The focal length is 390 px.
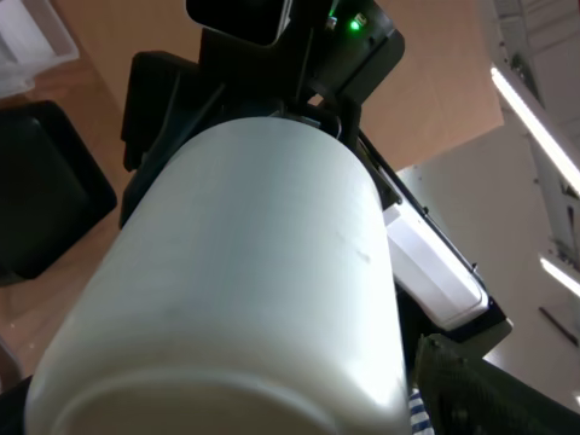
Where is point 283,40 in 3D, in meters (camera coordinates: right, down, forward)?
(-0.003, -0.076, 0.169)

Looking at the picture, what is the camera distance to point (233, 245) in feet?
0.238

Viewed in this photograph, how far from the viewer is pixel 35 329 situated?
1.410ft

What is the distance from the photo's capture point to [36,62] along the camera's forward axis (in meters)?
0.538

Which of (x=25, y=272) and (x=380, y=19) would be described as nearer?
(x=380, y=19)

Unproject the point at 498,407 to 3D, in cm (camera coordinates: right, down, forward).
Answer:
(3.3, 3.0, 6.4)

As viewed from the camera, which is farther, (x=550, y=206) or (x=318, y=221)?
(x=550, y=206)

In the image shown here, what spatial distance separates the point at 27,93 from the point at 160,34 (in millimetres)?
341

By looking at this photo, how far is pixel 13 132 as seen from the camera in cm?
51.2

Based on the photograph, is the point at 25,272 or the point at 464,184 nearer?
the point at 25,272

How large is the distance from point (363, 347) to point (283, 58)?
0.141 meters

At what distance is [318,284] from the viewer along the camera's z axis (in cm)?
7.2

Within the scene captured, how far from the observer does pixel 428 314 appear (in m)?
0.387

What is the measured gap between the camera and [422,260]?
1.123ft

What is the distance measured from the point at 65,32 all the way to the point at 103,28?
0.981 feet

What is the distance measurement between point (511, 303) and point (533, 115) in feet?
6.104

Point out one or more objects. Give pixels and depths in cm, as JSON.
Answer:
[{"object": "cup", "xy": [257, 266], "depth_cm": 7.0}]

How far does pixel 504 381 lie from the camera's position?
0.072 m
